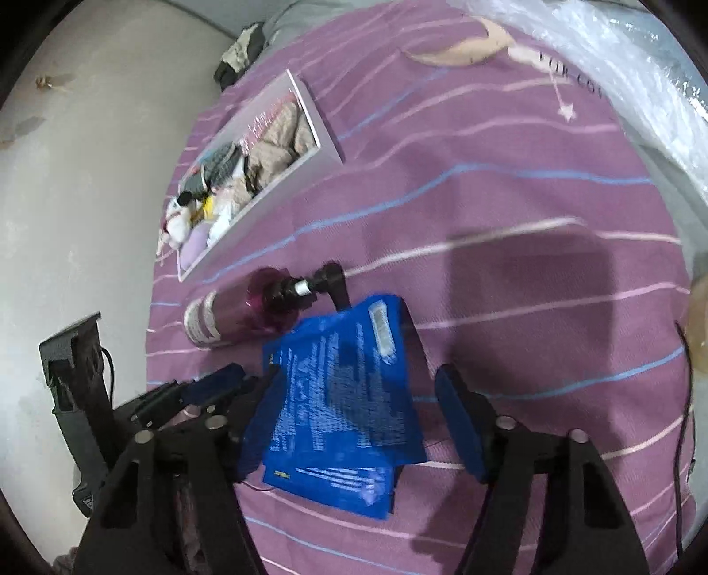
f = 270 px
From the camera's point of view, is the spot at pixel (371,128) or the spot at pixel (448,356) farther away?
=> The spot at pixel (371,128).
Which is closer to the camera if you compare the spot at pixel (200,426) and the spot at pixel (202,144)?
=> The spot at pixel (200,426).
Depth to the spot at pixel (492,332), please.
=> Around 12.1 centimetres.
